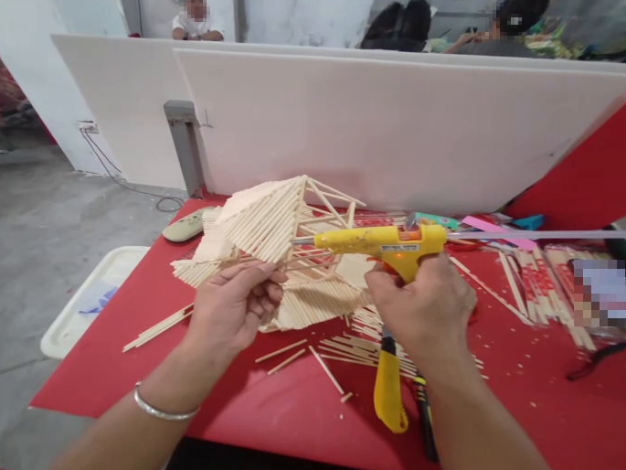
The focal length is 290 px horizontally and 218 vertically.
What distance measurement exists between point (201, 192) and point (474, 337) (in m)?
0.683

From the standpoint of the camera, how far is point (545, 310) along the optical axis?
58.0 cm

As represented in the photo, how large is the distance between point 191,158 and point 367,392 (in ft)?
2.149

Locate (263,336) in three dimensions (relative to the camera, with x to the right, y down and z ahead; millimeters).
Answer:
(-79, 216, 443)

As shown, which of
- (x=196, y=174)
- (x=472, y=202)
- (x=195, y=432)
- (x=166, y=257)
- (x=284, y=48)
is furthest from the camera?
(x=472, y=202)

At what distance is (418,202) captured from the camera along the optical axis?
73.6cm

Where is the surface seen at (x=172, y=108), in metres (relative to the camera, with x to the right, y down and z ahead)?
(-0.264, -0.316, 0.520)

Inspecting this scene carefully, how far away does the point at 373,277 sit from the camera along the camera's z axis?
27.6 cm

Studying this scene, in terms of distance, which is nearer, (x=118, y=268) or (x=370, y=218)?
(x=370, y=218)

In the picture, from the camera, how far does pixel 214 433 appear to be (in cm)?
32.3

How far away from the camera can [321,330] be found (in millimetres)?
465

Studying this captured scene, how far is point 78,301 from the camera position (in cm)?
78.3

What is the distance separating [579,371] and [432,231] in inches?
18.89

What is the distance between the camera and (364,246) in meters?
0.259

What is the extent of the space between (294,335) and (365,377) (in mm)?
123

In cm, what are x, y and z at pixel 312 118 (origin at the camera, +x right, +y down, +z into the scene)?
(-0.5, -27.0, 52.5)

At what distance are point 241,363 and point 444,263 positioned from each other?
0.332m

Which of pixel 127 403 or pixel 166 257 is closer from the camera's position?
pixel 127 403

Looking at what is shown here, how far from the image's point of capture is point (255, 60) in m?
0.429

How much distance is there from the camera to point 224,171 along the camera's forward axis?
667mm

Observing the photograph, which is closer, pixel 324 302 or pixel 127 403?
pixel 127 403

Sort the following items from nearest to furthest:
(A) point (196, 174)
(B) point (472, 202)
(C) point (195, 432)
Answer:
(C) point (195, 432)
(A) point (196, 174)
(B) point (472, 202)

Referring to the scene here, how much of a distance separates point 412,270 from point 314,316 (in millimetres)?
140
